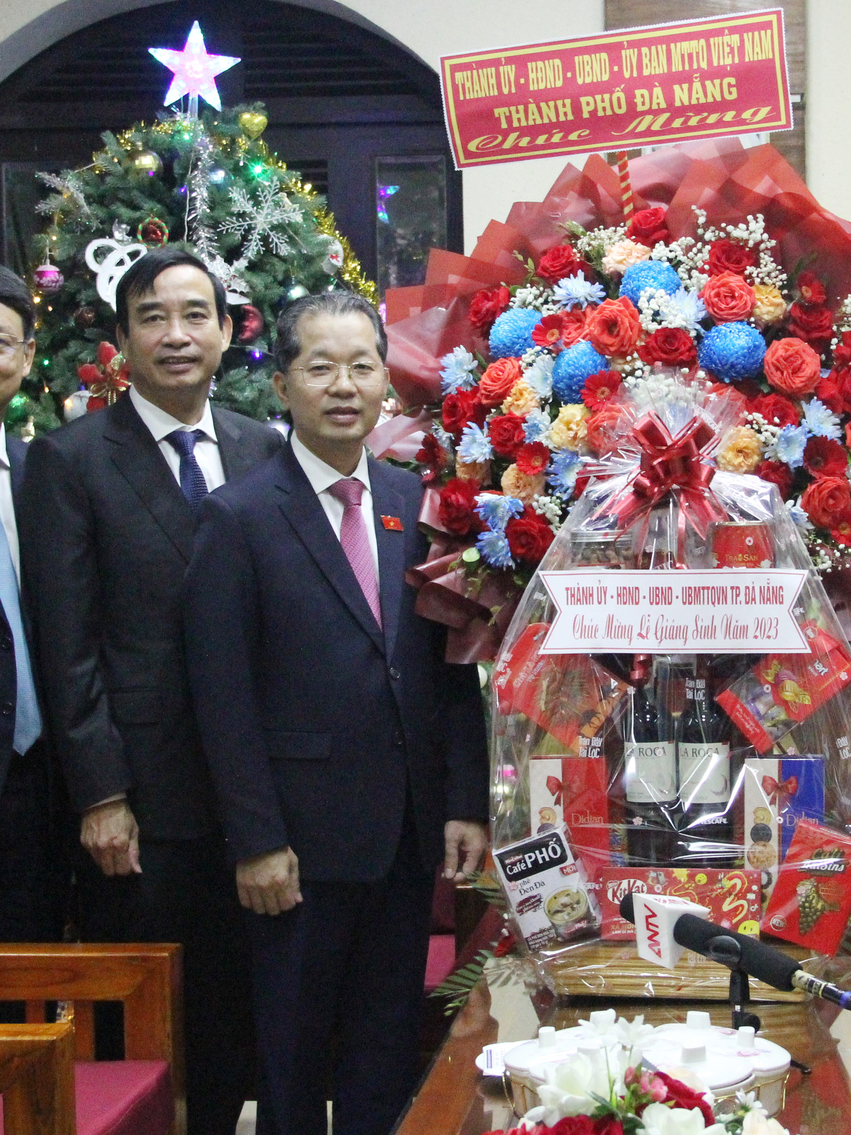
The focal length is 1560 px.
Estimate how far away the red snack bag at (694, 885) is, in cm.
195.9
